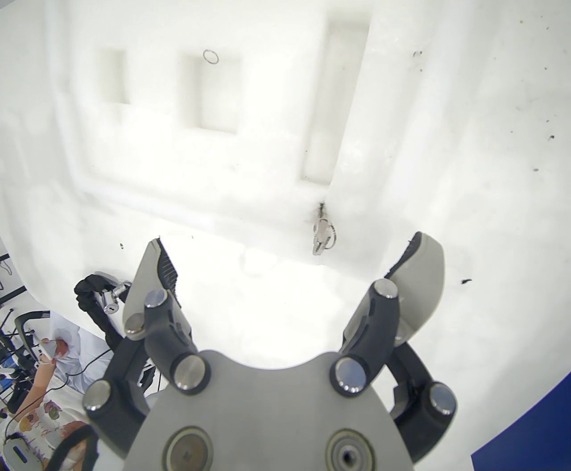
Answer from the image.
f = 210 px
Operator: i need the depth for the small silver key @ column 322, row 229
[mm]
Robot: About 146 mm
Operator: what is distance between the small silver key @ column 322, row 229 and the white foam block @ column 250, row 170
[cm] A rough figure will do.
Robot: About 7 cm
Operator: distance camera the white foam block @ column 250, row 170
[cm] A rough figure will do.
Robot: About 16 cm
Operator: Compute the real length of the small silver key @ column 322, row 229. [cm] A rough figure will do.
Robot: About 3 cm
